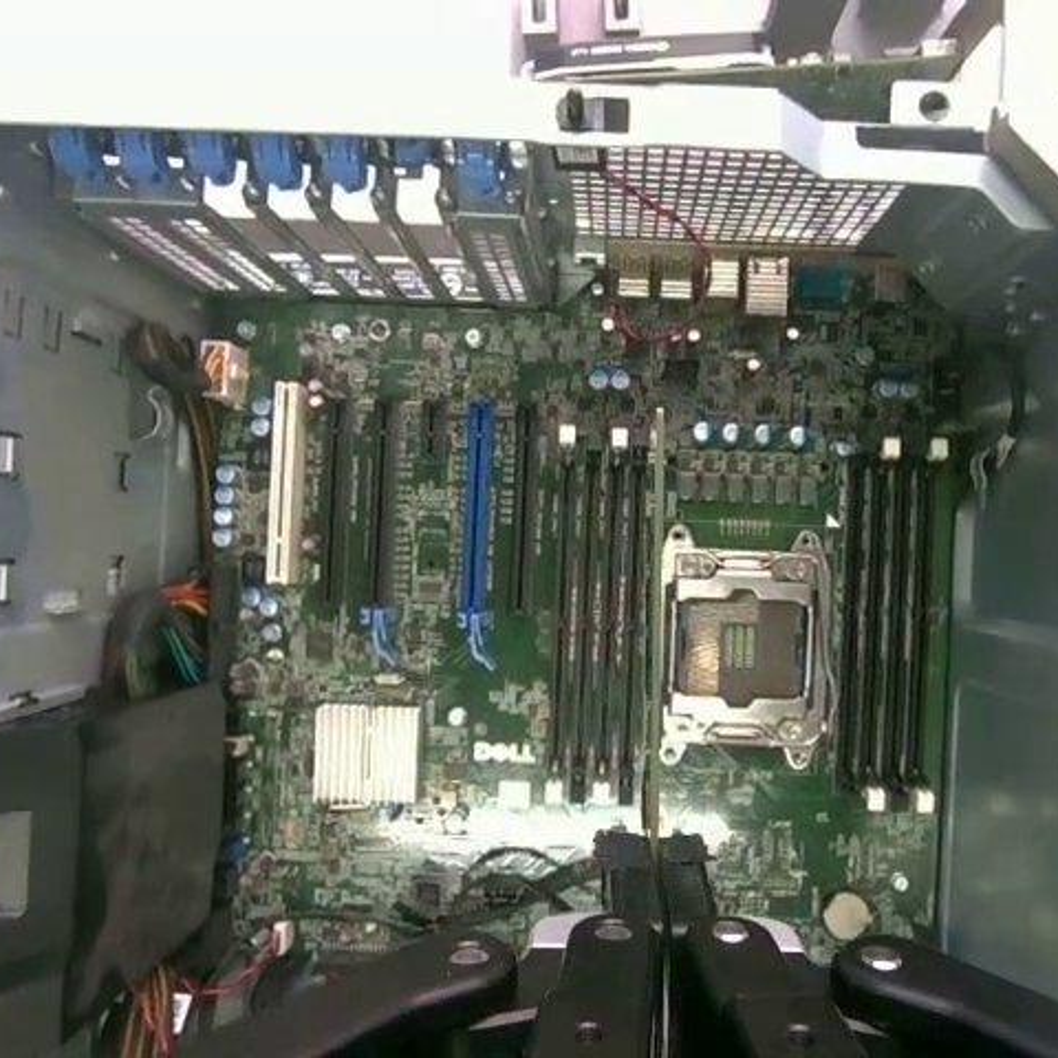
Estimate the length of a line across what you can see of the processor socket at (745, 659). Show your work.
Real size ≈ 8.2 cm
Edge pixels: (744, 743), (747, 551)
Size in the image = sqrt((747 - 744)^2 + (743 - 551)^2) = 192 px
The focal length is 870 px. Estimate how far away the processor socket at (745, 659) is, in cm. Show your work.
Distance from the camera = focal length * real size / size in the image = 870 * 8.2 / 192 = 37.2 cm
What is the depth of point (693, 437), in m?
0.379
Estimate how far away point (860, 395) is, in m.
0.380
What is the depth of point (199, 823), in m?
0.335
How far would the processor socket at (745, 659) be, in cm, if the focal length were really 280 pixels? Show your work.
Distance from the camera = focal length * real size / size in the image = 280 * 8.2 / 192 = 12.0 cm
